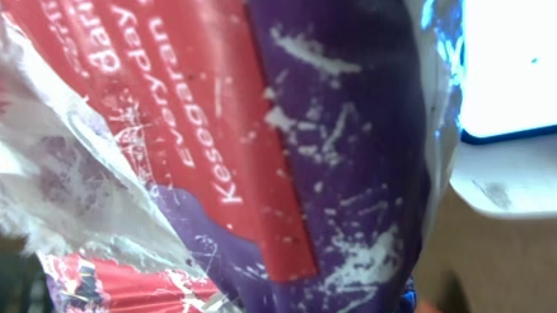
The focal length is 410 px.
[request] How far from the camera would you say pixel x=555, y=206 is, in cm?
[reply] Maybe 17.5 cm.
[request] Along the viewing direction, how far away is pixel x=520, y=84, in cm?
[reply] I'd say 18.0 cm.
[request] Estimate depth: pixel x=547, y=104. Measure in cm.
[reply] Estimated at 17.3 cm.
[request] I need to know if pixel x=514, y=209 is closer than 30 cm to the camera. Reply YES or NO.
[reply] YES
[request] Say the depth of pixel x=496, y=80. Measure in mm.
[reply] About 187 mm.
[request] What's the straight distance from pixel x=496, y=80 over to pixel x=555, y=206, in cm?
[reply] About 6.1 cm.
